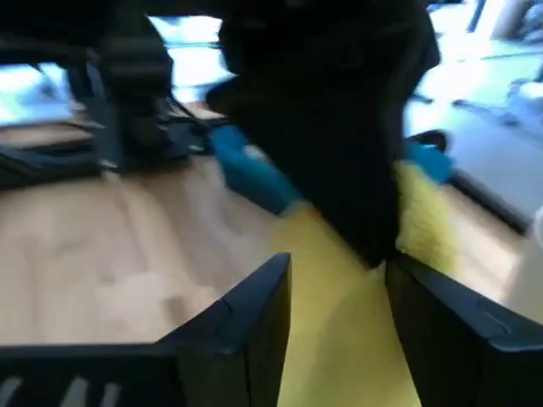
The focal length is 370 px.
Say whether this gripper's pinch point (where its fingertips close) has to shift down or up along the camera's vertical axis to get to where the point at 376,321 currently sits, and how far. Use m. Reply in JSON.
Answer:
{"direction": "down", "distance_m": 0.019}

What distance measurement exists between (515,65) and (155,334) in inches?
166.05

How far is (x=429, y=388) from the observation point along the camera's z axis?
0.076 metres

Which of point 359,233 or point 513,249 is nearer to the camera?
point 359,233

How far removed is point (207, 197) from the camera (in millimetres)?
474

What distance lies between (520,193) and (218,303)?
7.694ft

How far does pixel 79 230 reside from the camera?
1.369 ft

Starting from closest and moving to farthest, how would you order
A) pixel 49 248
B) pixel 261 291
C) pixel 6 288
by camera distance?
pixel 261 291 → pixel 6 288 → pixel 49 248

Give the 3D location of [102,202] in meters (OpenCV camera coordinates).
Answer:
(-0.198, -0.001, 0.455)

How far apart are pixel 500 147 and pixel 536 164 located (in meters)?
0.251

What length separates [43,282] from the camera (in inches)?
14.20

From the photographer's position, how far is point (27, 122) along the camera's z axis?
0.595 metres

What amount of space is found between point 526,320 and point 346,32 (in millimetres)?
88

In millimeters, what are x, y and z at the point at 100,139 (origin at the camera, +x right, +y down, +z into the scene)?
(-225, -85, 511)

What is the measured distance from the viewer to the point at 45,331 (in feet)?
1.049

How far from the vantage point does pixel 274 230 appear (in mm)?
430

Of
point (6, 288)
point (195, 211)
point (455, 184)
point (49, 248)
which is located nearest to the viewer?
point (6, 288)

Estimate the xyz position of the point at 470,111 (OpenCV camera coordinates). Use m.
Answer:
(1.603, -0.744, 2.808)

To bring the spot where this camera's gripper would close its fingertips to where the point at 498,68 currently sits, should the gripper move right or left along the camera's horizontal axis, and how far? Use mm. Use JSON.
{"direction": "right", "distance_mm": 2197}

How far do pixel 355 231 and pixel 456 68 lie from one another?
3913mm

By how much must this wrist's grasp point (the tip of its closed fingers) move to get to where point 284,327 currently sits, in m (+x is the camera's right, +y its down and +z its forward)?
(-0.018, 0.011, -0.018)

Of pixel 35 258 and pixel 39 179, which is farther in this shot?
pixel 39 179

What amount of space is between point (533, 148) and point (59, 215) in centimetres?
286.0

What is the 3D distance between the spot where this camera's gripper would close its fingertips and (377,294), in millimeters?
17

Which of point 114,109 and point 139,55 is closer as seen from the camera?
point 139,55

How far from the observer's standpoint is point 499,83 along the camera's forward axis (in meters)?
3.130

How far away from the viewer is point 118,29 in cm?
39.8
